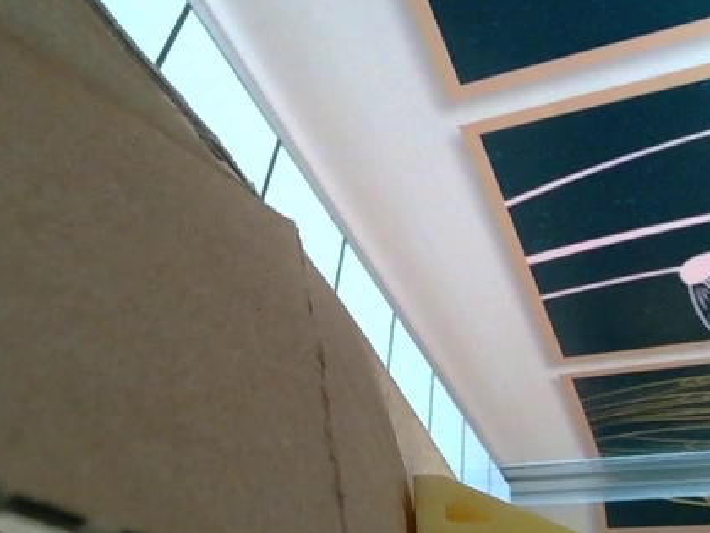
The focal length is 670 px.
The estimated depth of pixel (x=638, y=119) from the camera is 17.1 inches.
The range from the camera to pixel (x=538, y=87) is 16.8 inches.
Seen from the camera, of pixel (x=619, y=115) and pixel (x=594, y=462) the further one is pixel (x=594, y=462).
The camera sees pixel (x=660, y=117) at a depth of 17.0 inches.
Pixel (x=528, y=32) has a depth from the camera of 15.7 inches.
